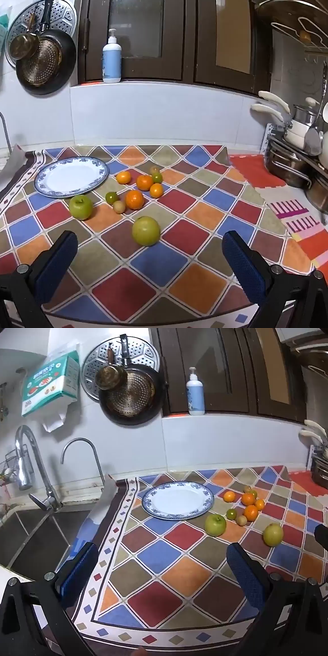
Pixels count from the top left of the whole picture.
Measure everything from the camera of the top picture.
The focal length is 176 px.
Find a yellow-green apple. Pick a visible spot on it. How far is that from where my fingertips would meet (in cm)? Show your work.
Where the fingertips would meet: pixel (151, 227), depth ≈ 12.9 cm
Yellow-green apple: pixel (146, 230), depth ≈ 27.2 cm
Ahead = object depth - fingertip depth = 27.2 - 12.9 = 14.3 cm
Right of the fingertips ≈ -0.7 cm
Down from the fingertips ≈ 4.6 cm
Total distance = √(ahead² + right² + down²) = √(14.3² + (-0.7)² + 4.6²) = 15.0 cm
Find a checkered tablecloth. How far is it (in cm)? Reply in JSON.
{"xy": [162, 290], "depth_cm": 21.4}
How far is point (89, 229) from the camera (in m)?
0.310
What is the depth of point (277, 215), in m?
0.351
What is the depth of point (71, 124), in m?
0.528
